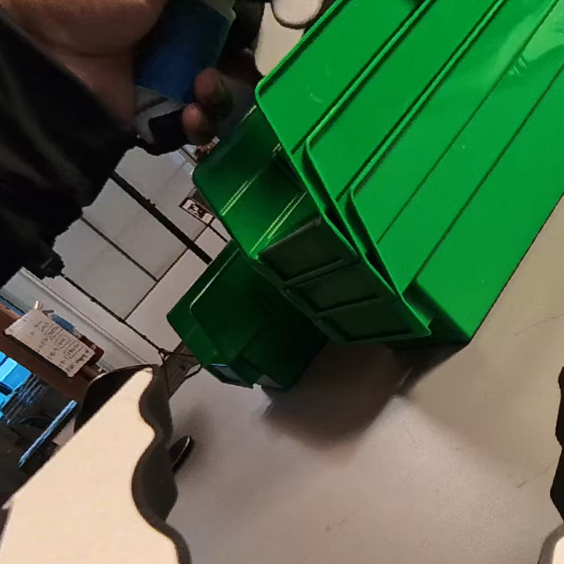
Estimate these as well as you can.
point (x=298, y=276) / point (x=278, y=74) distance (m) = 0.096
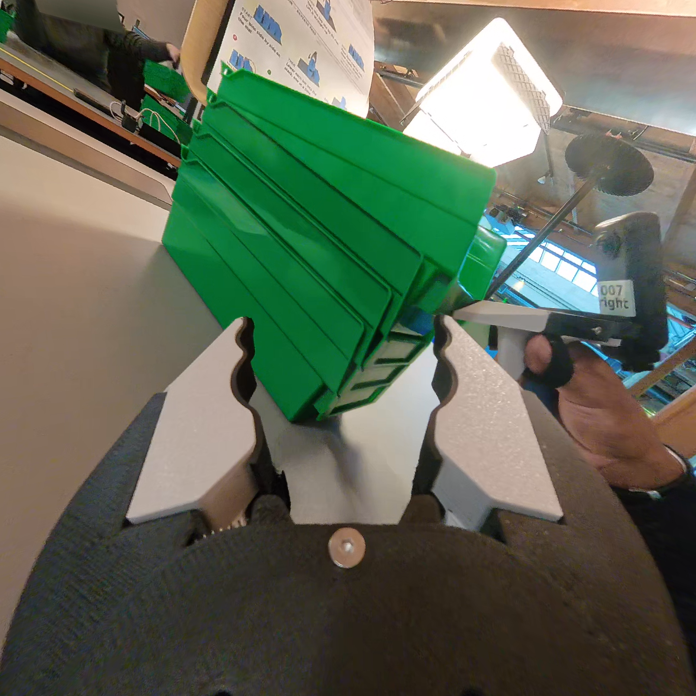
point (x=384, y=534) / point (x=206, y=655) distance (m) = 0.029
